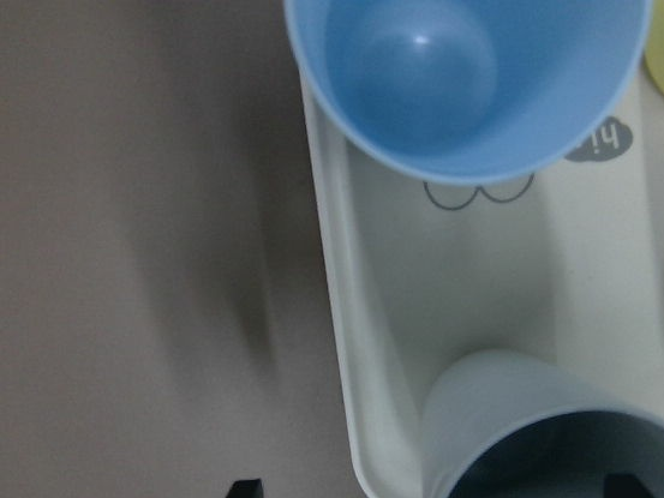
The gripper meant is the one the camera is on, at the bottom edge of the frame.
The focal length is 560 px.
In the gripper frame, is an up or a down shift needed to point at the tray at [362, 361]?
Up.
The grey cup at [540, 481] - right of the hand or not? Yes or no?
Yes.
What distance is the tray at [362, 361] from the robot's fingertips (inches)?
Roughly 2.5 in.
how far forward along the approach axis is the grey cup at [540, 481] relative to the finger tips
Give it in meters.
Roughly 0.046 m.
